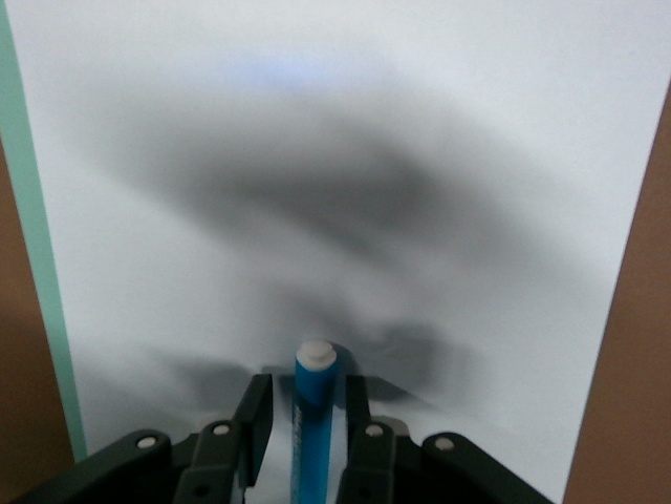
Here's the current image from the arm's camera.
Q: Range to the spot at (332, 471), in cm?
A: 17.9 centimeters
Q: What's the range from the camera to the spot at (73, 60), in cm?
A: 13.4 centimeters
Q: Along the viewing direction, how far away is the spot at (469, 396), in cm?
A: 16.5 centimeters
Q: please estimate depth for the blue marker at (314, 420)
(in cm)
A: 15.7 centimeters
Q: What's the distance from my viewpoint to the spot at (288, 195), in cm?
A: 14.4 centimeters
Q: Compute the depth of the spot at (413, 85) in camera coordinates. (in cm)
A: 13.1 centimeters
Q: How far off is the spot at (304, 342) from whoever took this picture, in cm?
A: 16.1 centimeters
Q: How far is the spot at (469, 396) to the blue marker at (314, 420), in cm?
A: 6.4 centimeters
